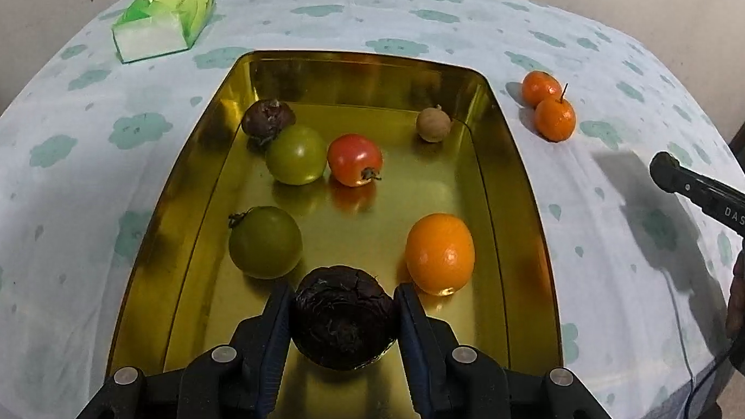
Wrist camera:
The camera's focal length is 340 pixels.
If the camera focused exactly on the small tan fruit @ (432, 121), would the orange @ (438, 252) be blurred because it lies behind the focus or in front of the focus?
A) behind the focus
B) in front of the focus
Answer: B
In standard image coordinates, is the x value of the green tissue box @ (167, 24) less than half the image width?
A) no
B) yes
Answer: B
Suppose the image is rotated 180 degrees. Which of the orange @ (438, 252) or the small tan fruit @ (432, 121) would end up nearer the top edge?
A) the small tan fruit
B) the orange
Answer: B
